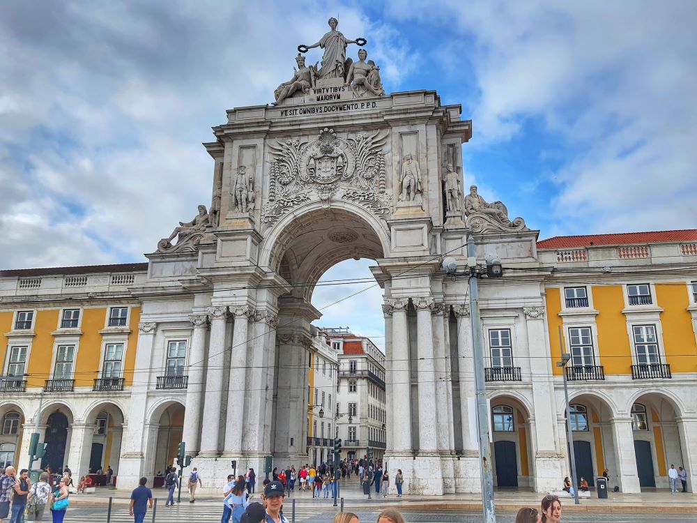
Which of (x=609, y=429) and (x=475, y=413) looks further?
(x=609, y=429)

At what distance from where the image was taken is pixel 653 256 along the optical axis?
32.8 metres

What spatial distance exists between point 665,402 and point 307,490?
20.2 meters

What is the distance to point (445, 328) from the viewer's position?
32.2 metres

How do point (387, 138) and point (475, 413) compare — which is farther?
point (387, 138)

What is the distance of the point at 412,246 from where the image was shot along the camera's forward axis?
31984 mm

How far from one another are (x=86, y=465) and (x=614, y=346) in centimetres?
3006

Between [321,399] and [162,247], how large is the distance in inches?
1341

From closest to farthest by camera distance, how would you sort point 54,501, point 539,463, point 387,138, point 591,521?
point 54,501
point 591,521
point 539,463
point 387,138

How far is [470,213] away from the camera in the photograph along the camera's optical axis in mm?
35125

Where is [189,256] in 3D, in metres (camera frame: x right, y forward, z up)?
(-9.55, 37.34, 0.27)

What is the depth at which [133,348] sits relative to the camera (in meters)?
37.3

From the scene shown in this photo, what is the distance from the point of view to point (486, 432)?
15953 mm

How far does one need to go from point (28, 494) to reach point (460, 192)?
86.1 ft

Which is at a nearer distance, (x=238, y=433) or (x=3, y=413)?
(x=238, y=433)

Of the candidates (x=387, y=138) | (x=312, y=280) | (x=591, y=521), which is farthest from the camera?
(x=312, y=280)

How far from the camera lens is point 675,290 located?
32188mm

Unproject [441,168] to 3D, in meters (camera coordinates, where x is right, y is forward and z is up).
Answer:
(5.33, 35.69, 5.33)

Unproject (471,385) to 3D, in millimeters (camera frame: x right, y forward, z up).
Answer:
(6100, 30875, -6135)

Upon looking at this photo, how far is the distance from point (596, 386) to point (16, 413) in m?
35.0

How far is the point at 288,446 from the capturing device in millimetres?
37344

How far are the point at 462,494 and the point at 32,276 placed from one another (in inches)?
1190

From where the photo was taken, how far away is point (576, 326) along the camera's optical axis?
32.7 m
